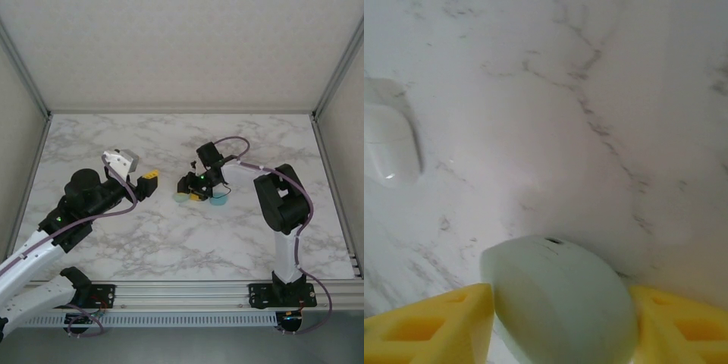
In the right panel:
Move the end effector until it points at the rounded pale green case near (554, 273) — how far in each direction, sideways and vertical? left by 0.1 cm, then up by 1.5 cm
